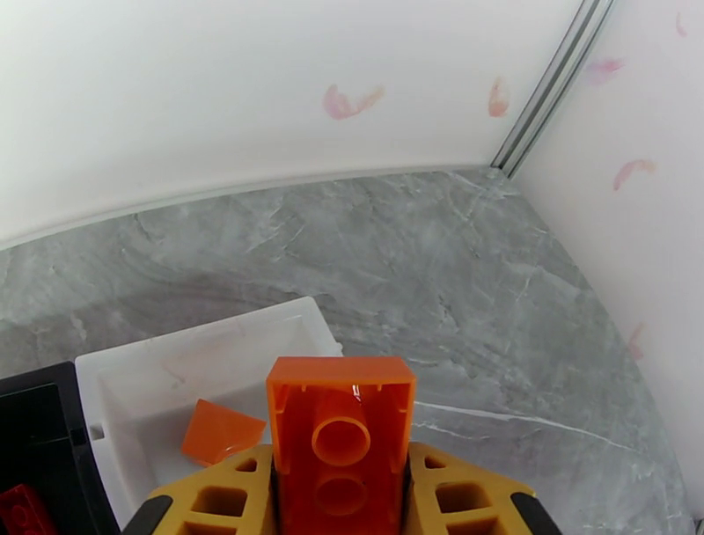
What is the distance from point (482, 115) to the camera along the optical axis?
1.402ft

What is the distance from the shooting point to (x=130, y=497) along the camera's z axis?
0.339ft

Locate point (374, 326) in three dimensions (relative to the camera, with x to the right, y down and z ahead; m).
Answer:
(0.025, 0.036, 0.275)

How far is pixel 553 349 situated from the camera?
1.025ft

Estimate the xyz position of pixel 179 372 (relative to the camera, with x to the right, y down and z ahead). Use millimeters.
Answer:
(-77, 44, 159)

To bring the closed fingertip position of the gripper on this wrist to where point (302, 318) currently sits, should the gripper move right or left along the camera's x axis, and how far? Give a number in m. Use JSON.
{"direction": "left", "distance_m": 0.021}

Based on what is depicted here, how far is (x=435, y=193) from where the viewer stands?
40.0 centimetres

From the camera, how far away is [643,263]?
36.6cm

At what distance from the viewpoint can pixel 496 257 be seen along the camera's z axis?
0.365 meters

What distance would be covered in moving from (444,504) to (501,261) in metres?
0.336

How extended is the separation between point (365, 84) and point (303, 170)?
109mm

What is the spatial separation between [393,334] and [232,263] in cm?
13.3

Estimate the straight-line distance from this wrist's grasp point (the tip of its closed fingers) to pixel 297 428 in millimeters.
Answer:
25

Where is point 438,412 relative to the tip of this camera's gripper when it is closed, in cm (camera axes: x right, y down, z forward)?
(6.8, 4.7, 15.6)

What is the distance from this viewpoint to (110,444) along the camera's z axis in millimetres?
112

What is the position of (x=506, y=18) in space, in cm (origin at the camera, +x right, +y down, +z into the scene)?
(18.7, -29.5, 30.1)

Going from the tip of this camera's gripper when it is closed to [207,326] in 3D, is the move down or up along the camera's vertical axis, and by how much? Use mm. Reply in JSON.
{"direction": "up", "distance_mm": 28}

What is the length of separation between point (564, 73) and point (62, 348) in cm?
62.8

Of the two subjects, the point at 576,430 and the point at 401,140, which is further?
the point at 401,140

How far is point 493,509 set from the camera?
0.055 metres

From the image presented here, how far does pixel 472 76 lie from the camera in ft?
1.181

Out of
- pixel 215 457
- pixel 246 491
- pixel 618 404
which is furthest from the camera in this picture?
pixel 618 404

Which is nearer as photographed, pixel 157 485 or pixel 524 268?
pixel 157 485

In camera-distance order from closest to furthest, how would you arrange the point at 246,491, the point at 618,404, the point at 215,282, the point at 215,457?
the point at 246,491 < the point at 215,457 < the point at 215,282 < the point at 618,404

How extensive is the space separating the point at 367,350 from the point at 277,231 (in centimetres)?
12.2

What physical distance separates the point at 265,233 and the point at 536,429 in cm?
28.1

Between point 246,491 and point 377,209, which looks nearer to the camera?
point 246,491
